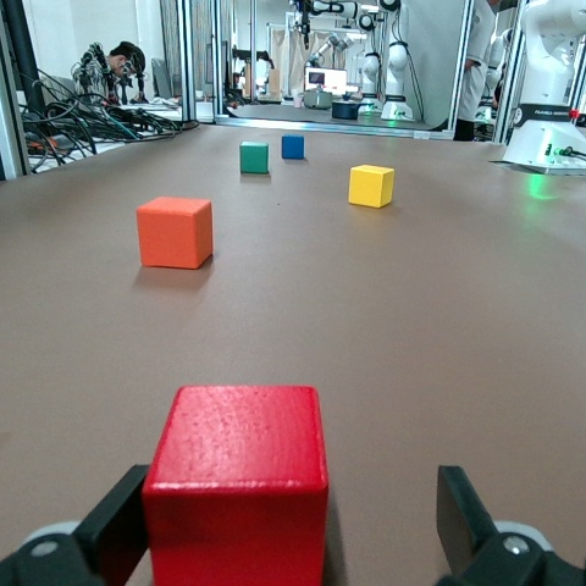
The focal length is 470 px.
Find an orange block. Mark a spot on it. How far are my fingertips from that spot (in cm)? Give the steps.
Where the fingertips would meet: at (298, 477), depth: about 16.4 cm
Orange block: at (173, 225), depth: about 38.3 cm
Ahead = object depth - fingertip depth = 38.3 - 16.4 = 21.9 cm
Right of the fingertips: about -11.5 cm
Down from the fingertips: about -12.1 cm
Total distance = sqrt(ahead^2 + right^2 + down^2) = sqrt(21.9^2 + (-11.5)^2 + (-12.1)^2) = 27.5 cm
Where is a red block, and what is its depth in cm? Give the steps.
Location: (236, 482)
Opposite edges: (144, 486), (327, 486)
Apparent size = 327 - 144 = 183 px
Actual size: about 4.9 cm
Depth = focal length * actual size / apparent size = 470 * 4.9 / 183 = 12.6 cm
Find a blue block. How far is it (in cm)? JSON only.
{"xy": [291, 141], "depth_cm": 106.0}
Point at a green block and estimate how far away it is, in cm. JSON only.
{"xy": [253, 151], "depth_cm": 84.5}
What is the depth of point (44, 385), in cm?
23.6
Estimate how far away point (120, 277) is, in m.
0.371
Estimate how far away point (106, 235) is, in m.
0.469
